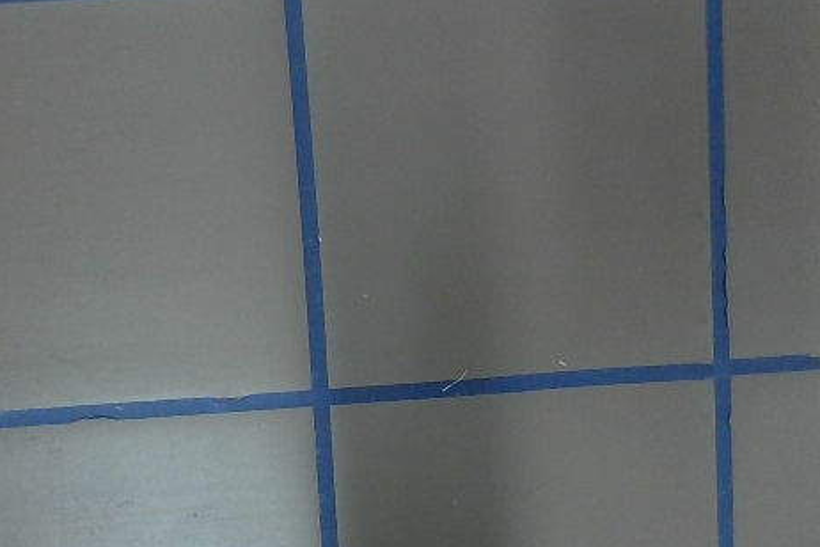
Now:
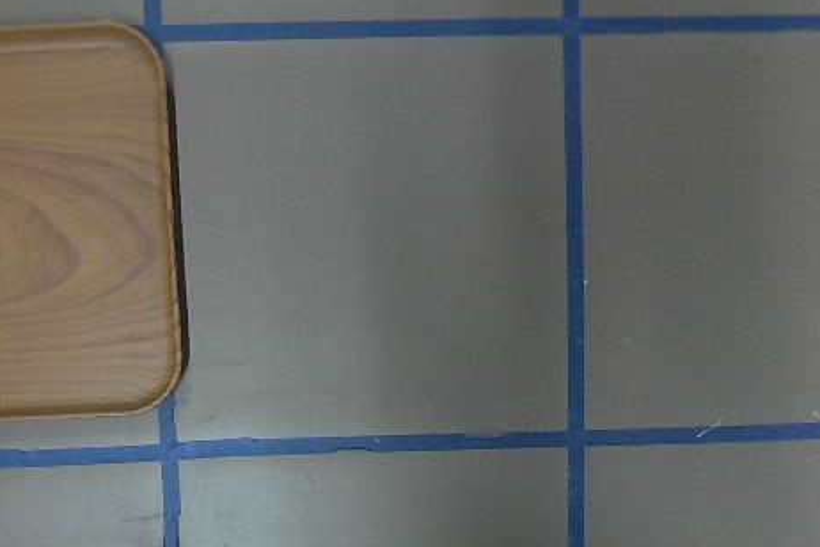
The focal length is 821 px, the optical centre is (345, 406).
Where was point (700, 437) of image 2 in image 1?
[445, 391]
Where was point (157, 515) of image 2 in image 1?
out of view
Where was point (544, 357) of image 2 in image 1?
[283, 317]
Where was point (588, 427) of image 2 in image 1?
[332, 385]
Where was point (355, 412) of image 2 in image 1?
[95, 381]
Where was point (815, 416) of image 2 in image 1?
[561, 365]
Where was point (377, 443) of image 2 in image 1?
[119, 410]
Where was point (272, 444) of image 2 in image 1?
[12, 416]
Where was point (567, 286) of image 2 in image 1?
[302, 244]
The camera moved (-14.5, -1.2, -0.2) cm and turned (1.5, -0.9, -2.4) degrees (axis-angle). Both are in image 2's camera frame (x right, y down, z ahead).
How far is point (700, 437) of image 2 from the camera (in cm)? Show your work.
Same point in image 1: (445, 391)
Lens distortion: small
Without the rotation = (445, 391) rotated by (-1.5, 0.9, 2.4) degrees = (458, 417)
Parallax in x = 458 − 700 = -242 px
Pixels from centre = 458 − 345 = 113 px
Depth = (focal length × move right − pixels from centre × move ahead) / parallax = (821 × (-14.5) − 113 × (-0.2)) / (-242) = (-11904.5 − (-22.6)) / (-242) = -11881.9 / (-242) = 49.1 cm
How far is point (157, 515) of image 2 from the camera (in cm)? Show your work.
Same point in image 1: out of view, so can't triangulate
Estimated depth ≈ 48.9 cm
